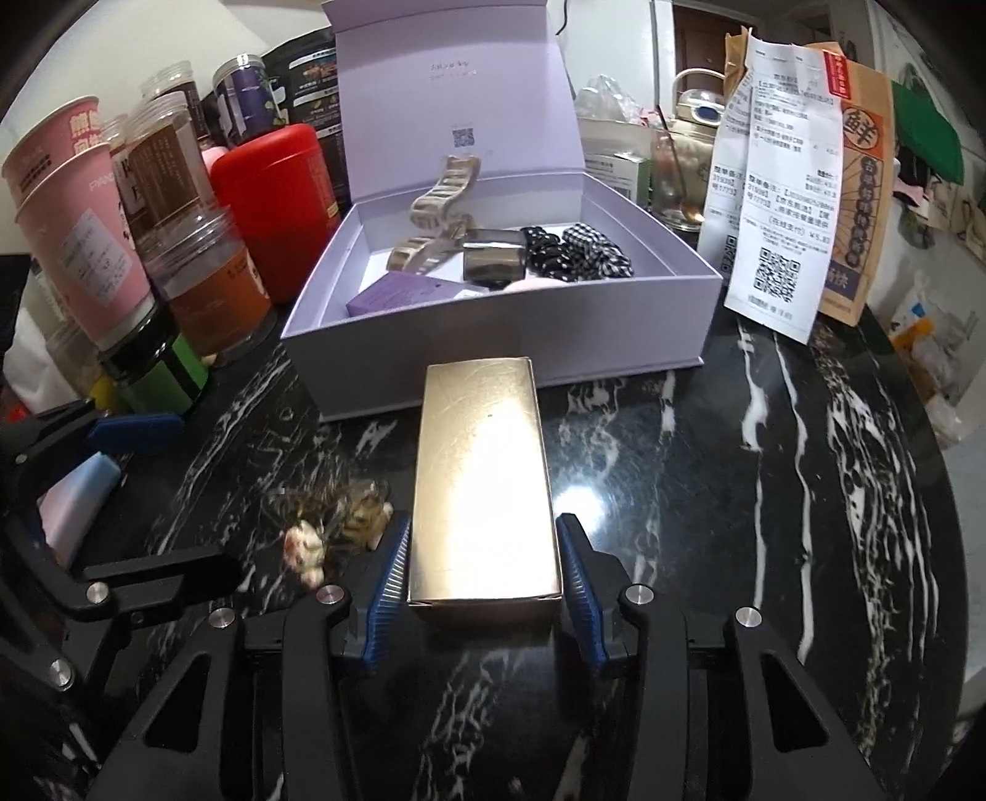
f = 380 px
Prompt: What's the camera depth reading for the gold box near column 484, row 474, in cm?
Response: Approx. 12.3 centimeters.

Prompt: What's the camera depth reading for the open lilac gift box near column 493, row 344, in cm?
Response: Approx. 17.4 centimeters.

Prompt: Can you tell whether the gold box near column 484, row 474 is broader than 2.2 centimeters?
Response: Yes.

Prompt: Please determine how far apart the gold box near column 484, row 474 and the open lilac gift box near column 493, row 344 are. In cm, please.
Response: Approx. 7.4 centimeters.

